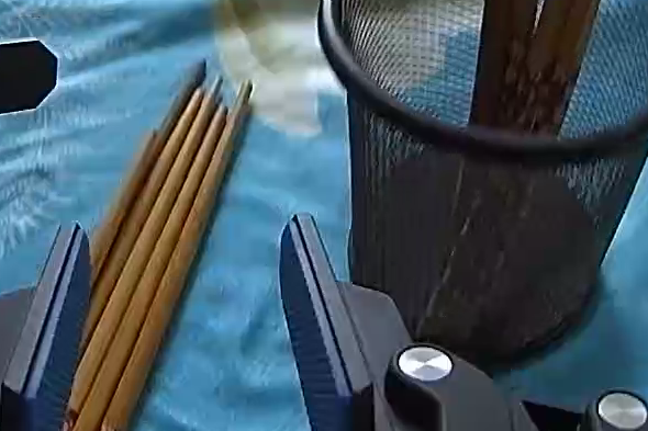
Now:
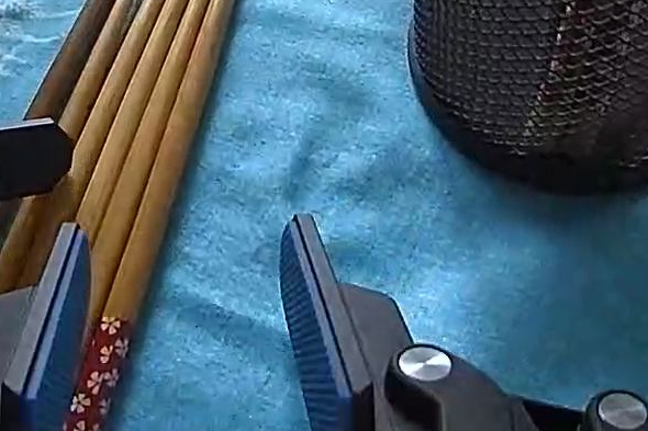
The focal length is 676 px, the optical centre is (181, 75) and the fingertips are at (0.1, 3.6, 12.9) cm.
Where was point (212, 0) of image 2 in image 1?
[203, 183]
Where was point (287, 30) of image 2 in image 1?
[258, 214]
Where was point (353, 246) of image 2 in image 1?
[288, 388]
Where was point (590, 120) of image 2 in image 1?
[470, 313]
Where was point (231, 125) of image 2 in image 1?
[207, 290]
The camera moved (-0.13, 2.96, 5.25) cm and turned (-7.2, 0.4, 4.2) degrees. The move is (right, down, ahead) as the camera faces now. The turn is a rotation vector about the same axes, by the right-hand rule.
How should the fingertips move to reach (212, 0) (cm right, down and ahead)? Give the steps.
In image 1: (203, 183)
Lens distortion: small
With the camera's turn undone = (203, 183) rotated by (7.2, -0.4, -4.2) degrees = (203, 96)
Parallax in y = 96 - 0 = 96 px
Pixels from centre = 96 - 75 = 21 px
Depth = (focal length × move down - pixels from centre × move ahead) / parallax = (676 × 2.96 - 21 × 5.25) / 96 = (2000.96 - 110.25) / 96 = 1890.71 / 96 = 19.7 cm
Right of the camera = (x - centre x) × depth / focal length = (212 - 181) × 19.7 / 676 = 0.9 cm
Down from the camera = (y - centre y) × depth / focal length = (0 - 75) × 19.7 / 676 = -2.2 cm
Offset = (right, down, depth) - fingertips = (0.9, -2.2, 19.7) - (0.1, 3.6, 12.9) = (0.8, -5.8, 6.8) cm
Between the fingers? no
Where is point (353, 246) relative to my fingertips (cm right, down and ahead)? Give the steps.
In image 1: (288, 388)
Lens distortion: too large to triangulate
Depth by eye ≈ 13.5 cm
Right of the camera ≈ 3.6 cm
Down from the camera ≈ 3.6 cm
Offset = (right, down, depth) - fingertips = (3.6, 3.6, 13.5) - (0.1, 3.6, 12.9) = (3.5, 0.0, 0.6) cm
Between the fingers? maybe
